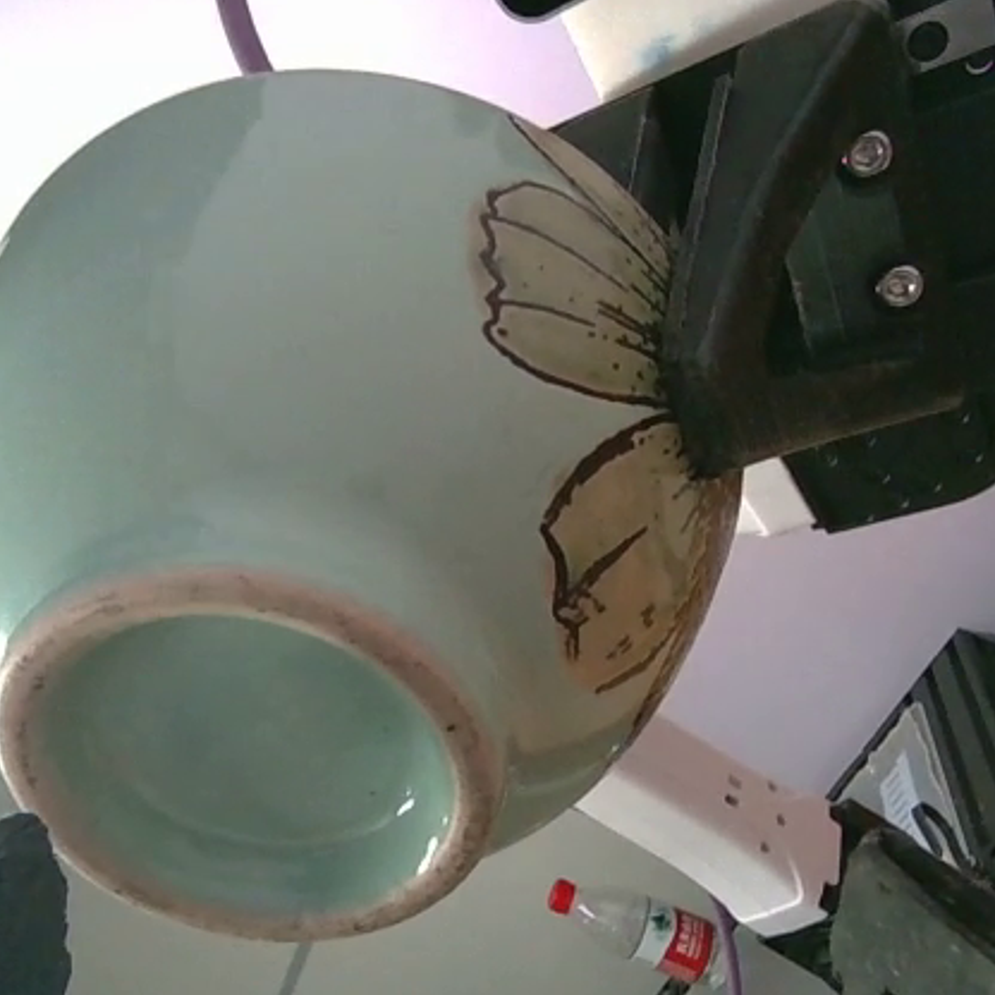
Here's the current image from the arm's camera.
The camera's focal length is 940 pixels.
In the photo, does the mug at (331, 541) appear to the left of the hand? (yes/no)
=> Yes.
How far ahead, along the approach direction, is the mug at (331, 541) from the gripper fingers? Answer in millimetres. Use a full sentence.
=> In the gripper's forward direction, the gap from the tips to the mug at (331, 541) measures 6 mm.
